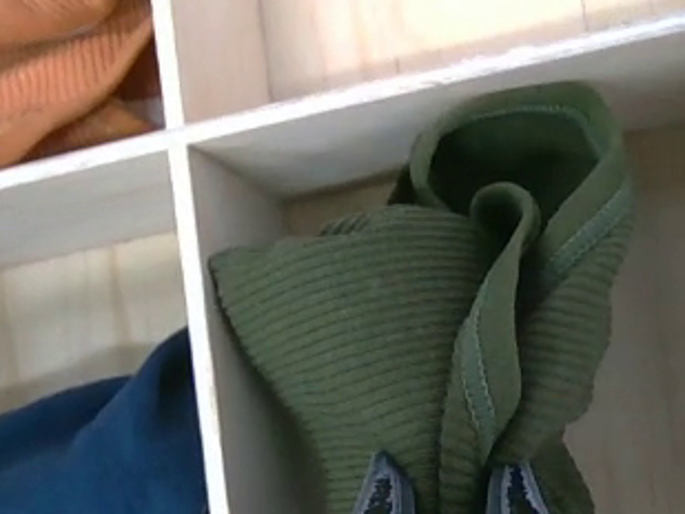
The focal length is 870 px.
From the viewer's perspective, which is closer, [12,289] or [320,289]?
[320,289]

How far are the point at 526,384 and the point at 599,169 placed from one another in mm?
37

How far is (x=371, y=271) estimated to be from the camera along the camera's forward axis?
136mm

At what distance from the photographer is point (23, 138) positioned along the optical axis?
0.199 metres

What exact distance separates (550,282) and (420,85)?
4.2 centimetres

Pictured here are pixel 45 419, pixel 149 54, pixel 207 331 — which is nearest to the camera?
pixel 207 331

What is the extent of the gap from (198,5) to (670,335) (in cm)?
11.6

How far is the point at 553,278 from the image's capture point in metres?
0.134

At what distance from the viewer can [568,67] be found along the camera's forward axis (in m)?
0.150

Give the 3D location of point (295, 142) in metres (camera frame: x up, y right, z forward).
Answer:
(0.021, -0.008, 0.170)

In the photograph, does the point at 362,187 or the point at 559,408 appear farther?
the point at 362,187

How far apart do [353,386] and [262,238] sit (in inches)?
2.38

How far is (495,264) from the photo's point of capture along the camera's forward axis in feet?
0.428

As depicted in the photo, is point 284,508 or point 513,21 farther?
point 513,21

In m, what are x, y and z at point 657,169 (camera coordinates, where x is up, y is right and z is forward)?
(0.019, 0.067, 0.180)

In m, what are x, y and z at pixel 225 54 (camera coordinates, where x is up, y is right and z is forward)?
(0.042, -0.024, 0.192)

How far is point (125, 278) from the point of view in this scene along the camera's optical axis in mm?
218

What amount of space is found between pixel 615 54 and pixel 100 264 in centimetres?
13.3

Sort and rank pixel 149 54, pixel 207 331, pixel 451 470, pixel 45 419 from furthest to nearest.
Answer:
pixel 149 54, pixel 45 419, pixel 207 331, pixel 451 470

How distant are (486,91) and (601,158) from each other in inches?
1.03

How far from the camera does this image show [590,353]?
13.6 cm

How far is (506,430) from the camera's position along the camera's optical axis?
0.128 meters

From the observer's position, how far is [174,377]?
0.172 m
